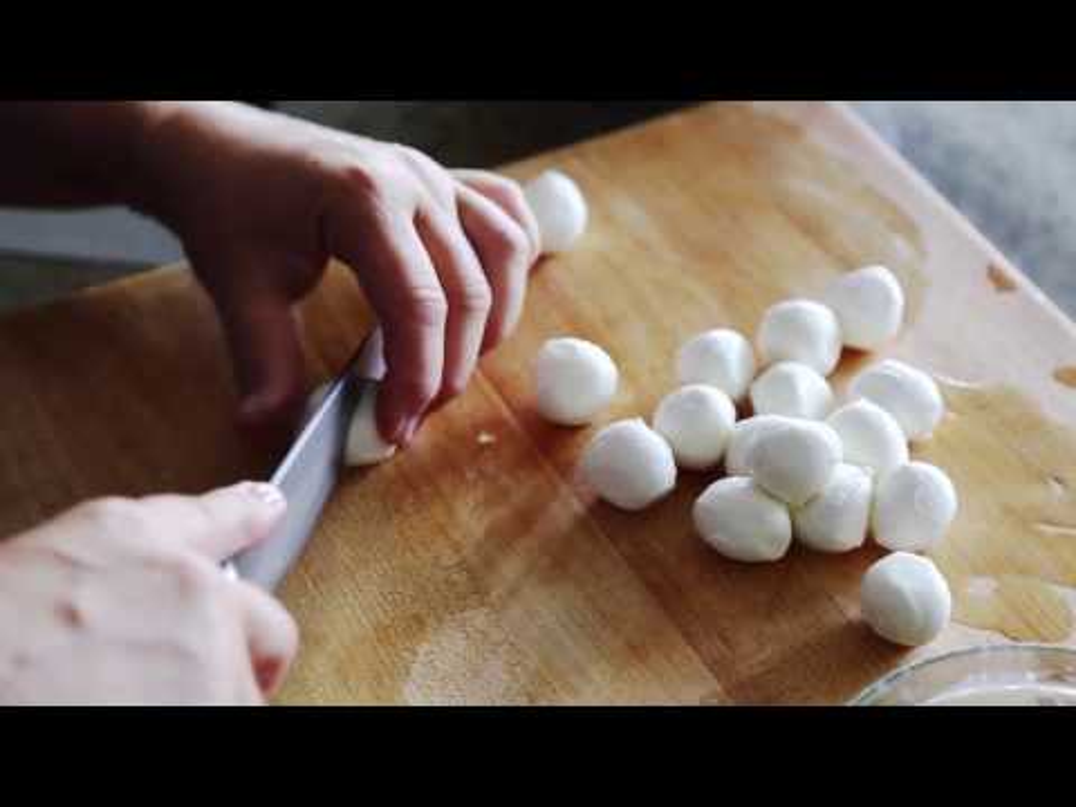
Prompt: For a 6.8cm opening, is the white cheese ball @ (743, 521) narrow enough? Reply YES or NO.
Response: YES

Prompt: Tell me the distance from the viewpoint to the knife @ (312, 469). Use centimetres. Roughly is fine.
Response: 60

